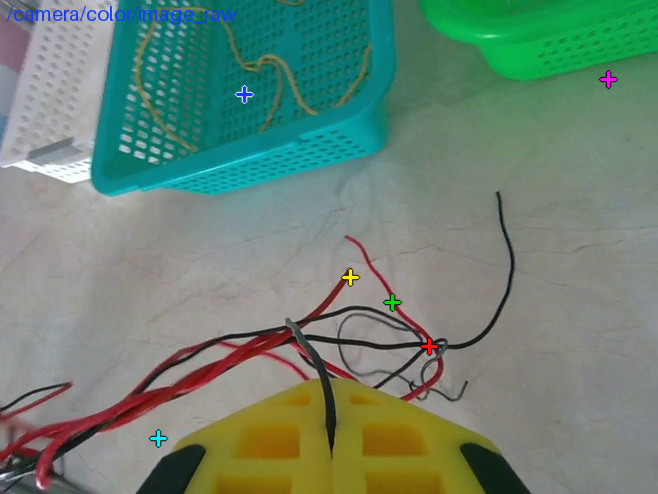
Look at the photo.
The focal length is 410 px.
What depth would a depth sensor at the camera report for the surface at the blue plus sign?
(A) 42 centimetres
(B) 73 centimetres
(A) 42 centimetres

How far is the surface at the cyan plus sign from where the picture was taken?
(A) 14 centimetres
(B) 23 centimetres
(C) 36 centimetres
(C) 36 centimetres

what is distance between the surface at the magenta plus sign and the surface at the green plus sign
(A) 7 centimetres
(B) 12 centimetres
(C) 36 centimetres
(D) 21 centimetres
(D) 21 centimetres

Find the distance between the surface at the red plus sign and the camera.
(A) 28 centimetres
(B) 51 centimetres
(A) 28 centimetres

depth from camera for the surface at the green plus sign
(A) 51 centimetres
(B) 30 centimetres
(B) 30 centimetres

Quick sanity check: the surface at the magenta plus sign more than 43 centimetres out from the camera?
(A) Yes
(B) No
(B) No

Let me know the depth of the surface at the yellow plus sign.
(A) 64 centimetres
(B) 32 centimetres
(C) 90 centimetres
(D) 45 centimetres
(B) 32 centimetres

